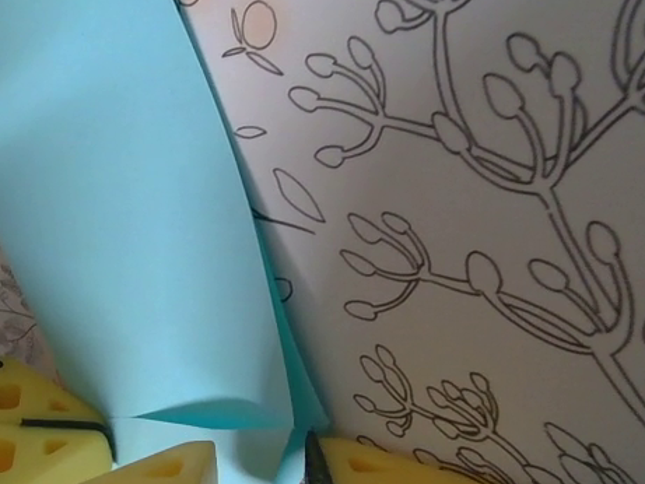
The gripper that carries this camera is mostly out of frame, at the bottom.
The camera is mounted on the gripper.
- How far to the left or right of where the gripper is pointing is the creased turquoise paper plane near column 76, row 105?
- left 40 mm
- What's the forward offset of the creased turquoise paper plane near column 76, row 105 from the fingertips along the tool axis?
- 49 mm
- From the wrist camera's point of view, how high or low is the creased turquoise paper plane near column 76, row 105 relative to the gripper's aim?
- up 52 mm
